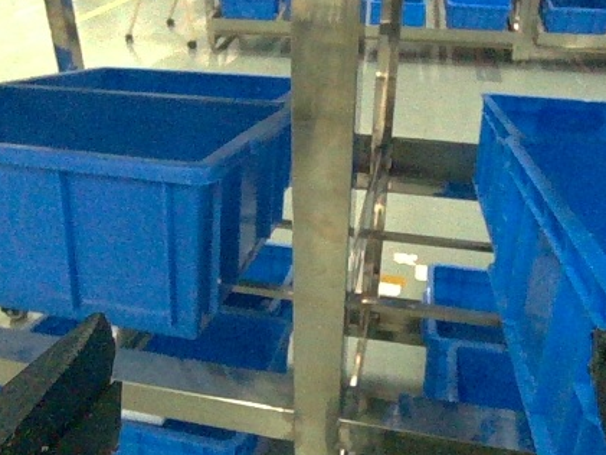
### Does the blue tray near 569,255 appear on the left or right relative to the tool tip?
right

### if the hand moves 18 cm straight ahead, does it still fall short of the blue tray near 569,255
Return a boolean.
true

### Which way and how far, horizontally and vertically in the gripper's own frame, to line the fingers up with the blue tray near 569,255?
right by 16.8 cm / down by 15.8 cm

